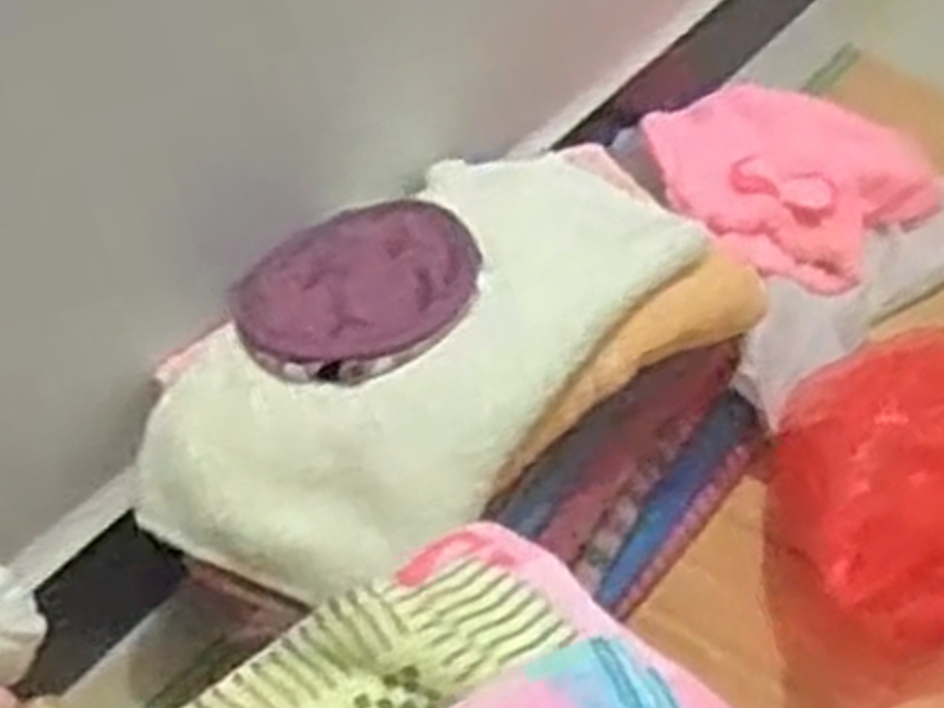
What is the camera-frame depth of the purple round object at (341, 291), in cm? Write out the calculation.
Opposite edges: (242, 348), (475, 237)
True size across the view ≈ 14.6 cm
Apparent size = √((475 − 242)² + (348 − 237)²) = 258 px
Focal length ≈ 1560 px
Depth = focal length × true size ÷ apparent size = 1560 × 14.6 ÷ 258 = 88.3 cm
